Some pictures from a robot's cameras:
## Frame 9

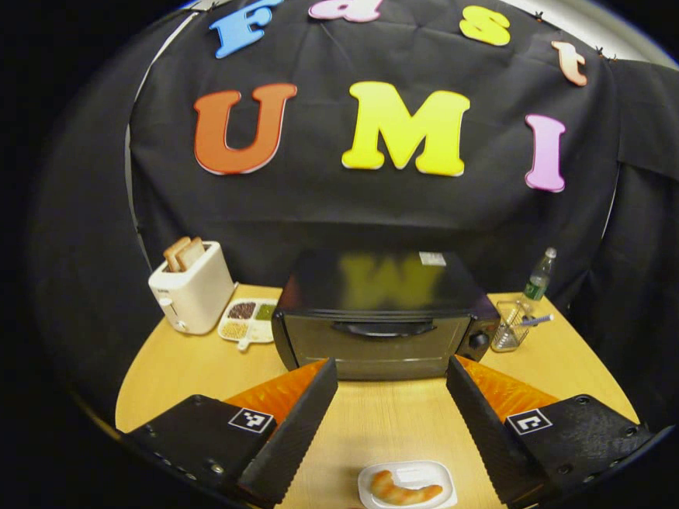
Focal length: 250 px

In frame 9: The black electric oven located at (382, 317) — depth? The black electric oven located at (382, 317) sits about 30.3cm away.
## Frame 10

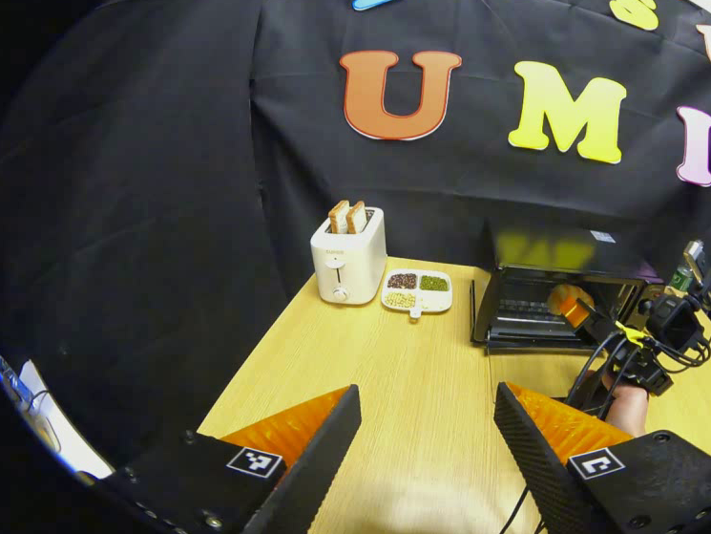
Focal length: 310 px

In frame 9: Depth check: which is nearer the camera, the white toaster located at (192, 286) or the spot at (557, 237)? The white toaster located at (192, 286) is in front.
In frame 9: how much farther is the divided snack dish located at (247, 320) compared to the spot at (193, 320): Depth difference is 10.7cm.
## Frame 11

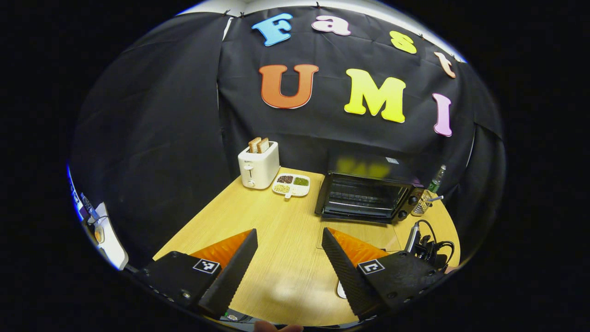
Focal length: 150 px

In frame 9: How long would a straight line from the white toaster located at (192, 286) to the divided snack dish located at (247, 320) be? They're about 16.8cm apart.
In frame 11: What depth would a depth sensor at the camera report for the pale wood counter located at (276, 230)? Looks like 42.2cm.
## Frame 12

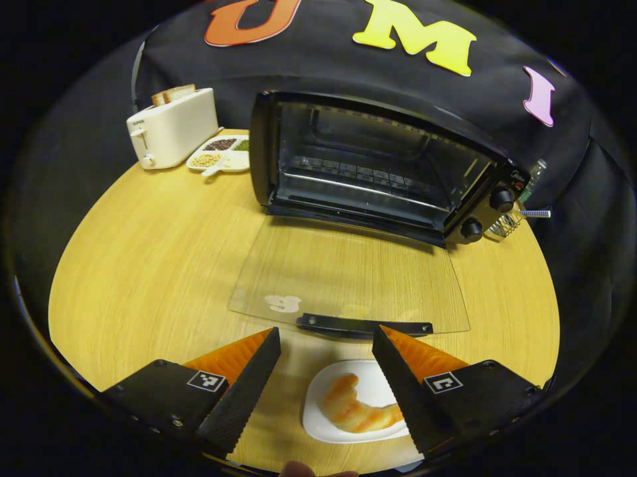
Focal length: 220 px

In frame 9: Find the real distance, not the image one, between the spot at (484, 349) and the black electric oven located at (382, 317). About 18.9cm, straight-line.
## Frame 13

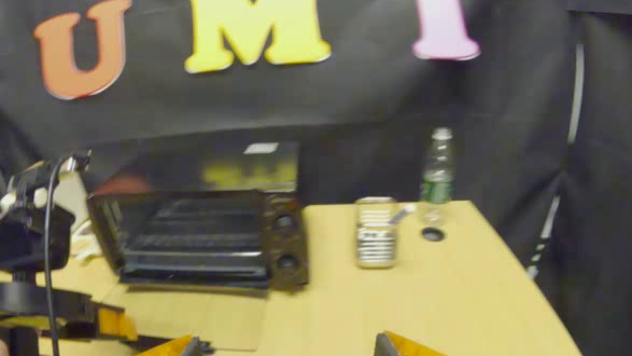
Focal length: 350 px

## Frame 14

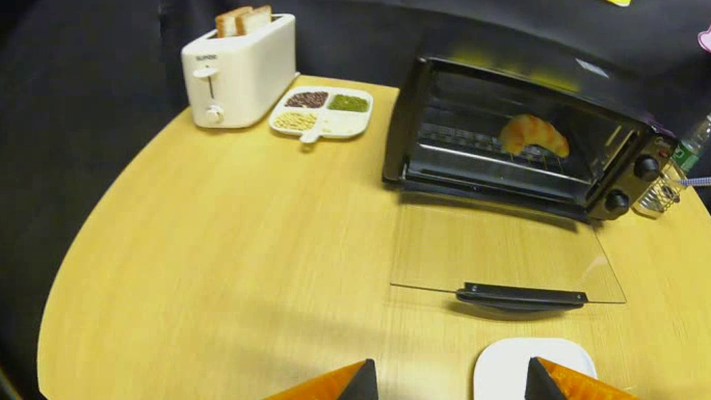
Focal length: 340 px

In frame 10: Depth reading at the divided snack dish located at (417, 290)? That's 66.9cm.
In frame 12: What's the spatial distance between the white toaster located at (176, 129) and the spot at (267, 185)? I'd say 26.8cm.
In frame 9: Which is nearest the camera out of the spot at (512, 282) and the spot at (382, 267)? It looks like the spot at (382, 267) is nearer.
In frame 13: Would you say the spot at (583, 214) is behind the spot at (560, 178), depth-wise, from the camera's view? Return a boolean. False
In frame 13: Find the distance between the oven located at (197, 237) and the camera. Close to 60.8cm.
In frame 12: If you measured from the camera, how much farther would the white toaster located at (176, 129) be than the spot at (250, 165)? It's 5.5cm farther away.
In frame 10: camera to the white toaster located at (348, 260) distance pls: Roughly 57.8cm.
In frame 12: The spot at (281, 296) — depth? The camera is 23.6cm from the spot at (281, 296).
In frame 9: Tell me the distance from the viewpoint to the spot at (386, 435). Estimated at 29.2cm.
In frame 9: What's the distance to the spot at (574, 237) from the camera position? About 59.9cm.
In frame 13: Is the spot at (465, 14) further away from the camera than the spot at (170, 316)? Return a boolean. True
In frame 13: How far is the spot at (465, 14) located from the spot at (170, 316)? That's roughly 103.5cm.
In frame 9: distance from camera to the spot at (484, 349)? The camera is 31.7cm from the spot at (484, 349).
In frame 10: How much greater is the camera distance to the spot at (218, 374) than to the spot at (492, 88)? The spot at (218, 374) sits 24.7cm further back.
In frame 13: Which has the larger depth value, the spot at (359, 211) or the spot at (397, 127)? It's the spot at (397, 127).
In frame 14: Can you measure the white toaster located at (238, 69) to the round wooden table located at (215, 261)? Roughly 28.3cm in a straight line.
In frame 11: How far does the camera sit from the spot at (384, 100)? It's 61.1cm away.
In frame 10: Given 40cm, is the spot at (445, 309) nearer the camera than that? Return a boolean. False
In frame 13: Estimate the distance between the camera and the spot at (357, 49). 82.4cm.
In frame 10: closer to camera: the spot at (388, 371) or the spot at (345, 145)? The spot at (388, 371) is nearer.
